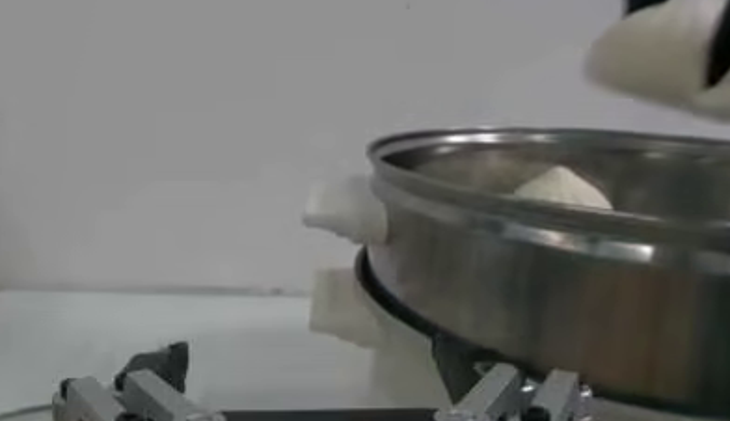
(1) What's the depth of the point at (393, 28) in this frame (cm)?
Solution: About 66.9cm.
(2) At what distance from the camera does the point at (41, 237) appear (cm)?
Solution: Looks like 68.2cm.
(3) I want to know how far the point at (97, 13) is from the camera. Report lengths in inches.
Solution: Approximately 24.9in.
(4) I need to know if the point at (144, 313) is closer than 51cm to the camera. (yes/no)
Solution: No
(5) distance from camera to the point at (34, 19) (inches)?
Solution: Approximately 24.7in.
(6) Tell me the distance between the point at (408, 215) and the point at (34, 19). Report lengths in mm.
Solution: Looks like 542mm.
